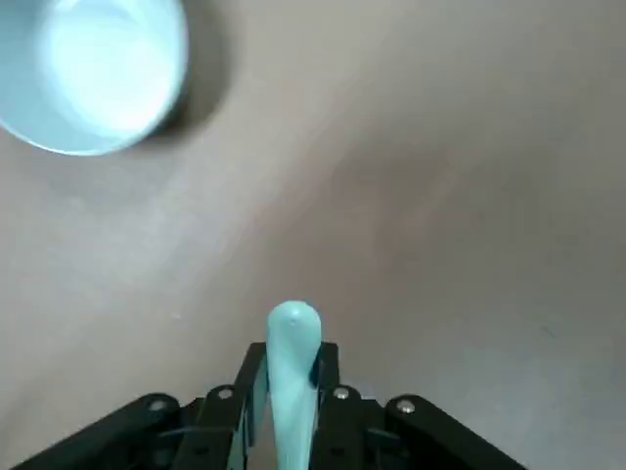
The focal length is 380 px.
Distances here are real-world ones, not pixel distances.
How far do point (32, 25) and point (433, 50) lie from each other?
0.25m

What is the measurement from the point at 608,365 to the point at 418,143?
22.6 cm

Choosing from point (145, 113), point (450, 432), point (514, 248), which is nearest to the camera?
point (450, 432)

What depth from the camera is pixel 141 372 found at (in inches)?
11.13

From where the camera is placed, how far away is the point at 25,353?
0.28 meters

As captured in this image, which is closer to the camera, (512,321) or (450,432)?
(450,432)

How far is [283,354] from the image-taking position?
14.7cm

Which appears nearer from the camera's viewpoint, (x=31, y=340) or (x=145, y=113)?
(x=145, y=113)

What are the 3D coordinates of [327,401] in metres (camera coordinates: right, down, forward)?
(0.003, 0.045, 0.106)

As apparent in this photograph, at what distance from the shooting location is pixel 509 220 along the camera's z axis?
0.27m

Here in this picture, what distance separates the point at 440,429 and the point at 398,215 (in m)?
0.19

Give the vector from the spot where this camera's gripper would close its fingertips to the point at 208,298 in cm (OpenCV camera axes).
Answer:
(-6.8, -0.9, 11.8)

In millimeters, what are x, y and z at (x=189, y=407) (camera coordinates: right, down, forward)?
(-37, 49, 111)

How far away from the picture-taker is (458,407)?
0.29m

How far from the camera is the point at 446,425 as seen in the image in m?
0.09

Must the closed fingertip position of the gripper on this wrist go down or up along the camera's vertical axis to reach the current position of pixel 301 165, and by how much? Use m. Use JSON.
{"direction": "up", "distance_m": 0.101}

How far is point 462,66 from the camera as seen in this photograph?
0.820 feet

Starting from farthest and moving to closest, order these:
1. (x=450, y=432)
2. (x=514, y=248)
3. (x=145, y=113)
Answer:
(x=514, y=248) > (x=145, y=113) > (x=450, y=432)

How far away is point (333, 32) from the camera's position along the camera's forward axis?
9.66 inches

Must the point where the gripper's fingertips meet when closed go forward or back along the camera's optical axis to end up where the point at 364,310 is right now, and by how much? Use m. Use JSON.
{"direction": "forward", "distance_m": 0.121}

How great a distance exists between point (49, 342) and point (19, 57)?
7.63 inches

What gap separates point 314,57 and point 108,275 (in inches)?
8.20

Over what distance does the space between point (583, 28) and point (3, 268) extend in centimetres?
42.9

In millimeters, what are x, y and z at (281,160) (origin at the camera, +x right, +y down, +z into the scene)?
(-23, -55, 259)

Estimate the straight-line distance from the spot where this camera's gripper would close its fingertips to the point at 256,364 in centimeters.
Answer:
2.9

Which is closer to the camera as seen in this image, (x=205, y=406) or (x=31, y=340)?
(x=205, y=406)

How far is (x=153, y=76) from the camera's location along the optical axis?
24.5cm
